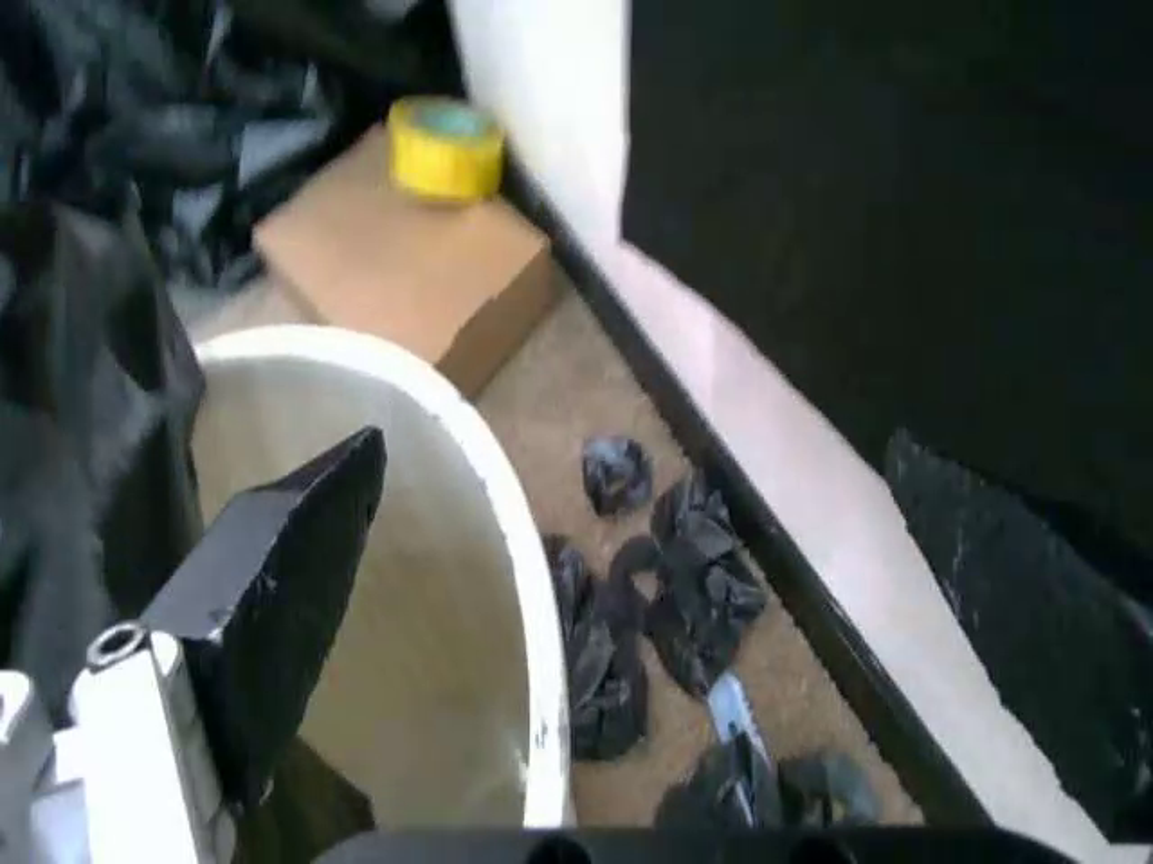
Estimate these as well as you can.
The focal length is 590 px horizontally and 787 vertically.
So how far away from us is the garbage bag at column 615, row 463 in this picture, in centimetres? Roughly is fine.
About 52 cm from the camera.
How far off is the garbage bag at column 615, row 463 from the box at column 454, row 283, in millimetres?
200 mm or so.
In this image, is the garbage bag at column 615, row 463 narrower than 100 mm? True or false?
True.
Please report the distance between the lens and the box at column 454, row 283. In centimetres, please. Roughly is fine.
Around 56 cm.
